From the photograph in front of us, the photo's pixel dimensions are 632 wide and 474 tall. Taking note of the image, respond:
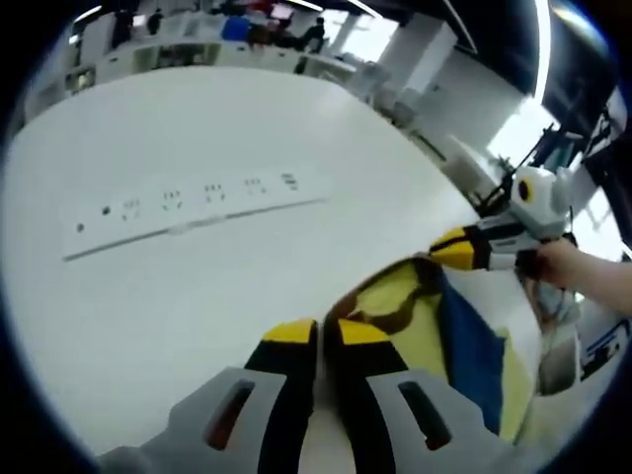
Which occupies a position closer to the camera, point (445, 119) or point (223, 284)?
point (223, 284)

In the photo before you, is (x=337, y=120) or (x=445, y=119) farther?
(x=445, y=119)

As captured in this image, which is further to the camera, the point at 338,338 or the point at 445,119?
the point at 445,119

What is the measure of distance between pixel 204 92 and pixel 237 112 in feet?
0.416

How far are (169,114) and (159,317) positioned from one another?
301mm

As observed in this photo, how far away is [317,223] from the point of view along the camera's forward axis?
20.6 centimetres

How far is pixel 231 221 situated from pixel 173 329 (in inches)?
3.99

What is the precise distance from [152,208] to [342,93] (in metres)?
0.734

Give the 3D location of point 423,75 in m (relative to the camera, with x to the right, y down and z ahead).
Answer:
(1.842, -2.897, 2.760)

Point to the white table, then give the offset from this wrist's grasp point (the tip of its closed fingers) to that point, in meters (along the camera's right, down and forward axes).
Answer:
(197, 286), offset (-0.086, -0.012, 0.000)

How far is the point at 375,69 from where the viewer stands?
62.02 inches

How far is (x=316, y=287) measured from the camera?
6.44 inches

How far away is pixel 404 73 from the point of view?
277.0 cm

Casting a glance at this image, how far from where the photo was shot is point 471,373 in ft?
0.485

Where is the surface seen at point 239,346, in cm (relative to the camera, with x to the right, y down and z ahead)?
(-5.5, 7.4, 11.4)

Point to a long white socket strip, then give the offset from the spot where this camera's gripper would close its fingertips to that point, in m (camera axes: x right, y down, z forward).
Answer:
[188, 202], offset (-0.119, -0.076, 0.034)

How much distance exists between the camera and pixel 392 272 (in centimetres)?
18.2

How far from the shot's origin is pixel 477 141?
307.6cm

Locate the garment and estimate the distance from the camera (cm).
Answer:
[434,331], 17.0 cm

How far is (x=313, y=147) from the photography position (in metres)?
0.295
